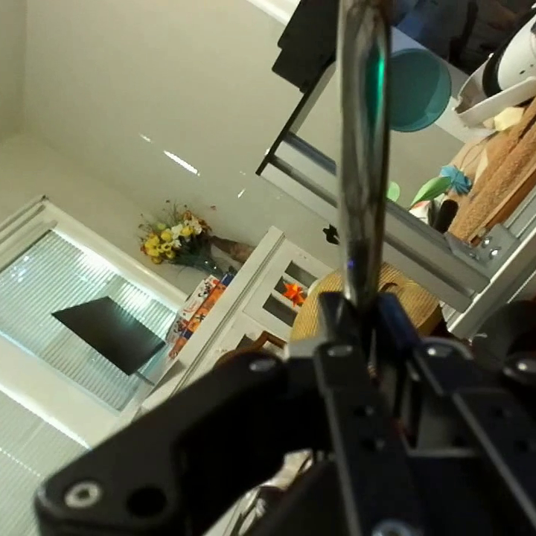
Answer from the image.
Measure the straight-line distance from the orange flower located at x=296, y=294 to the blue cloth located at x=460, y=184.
~149.4 centimeters
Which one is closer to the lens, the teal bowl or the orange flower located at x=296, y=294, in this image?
That would be the teal bowl.
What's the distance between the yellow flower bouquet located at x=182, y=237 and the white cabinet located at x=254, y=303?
Best guess: 59.0 centimeters.
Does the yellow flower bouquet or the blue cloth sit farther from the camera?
Looks like the yellow flower bouquet.
